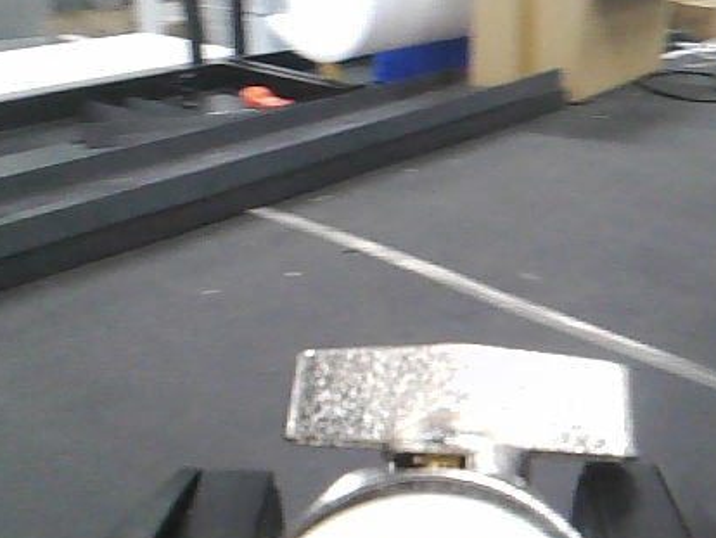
How far back from the lens is the cardboard box at (x=571, y=4)?
[A] 1.1 m [B] 1.6 m
Answer: B
Using depth, how far is the cardboard box at (x=571, y=4) from point (x=45, y=358)?
[A] 11.1 m [B] 1.2 m [C] 5.3 m [D] 2.5 m
Answer: B
Who's closer to the camera, point (x=639, y=97) or point (x=198, y=248)?
[A] point (x=198, y=248) [B] point (x=639, y=97)
Answer: A
Tell me the distance from the camera to point (x=45, y=358).
[A] 0.8 m [B] 0.2 m [C] 1.6 m [D] 0.5 m
Answer: A
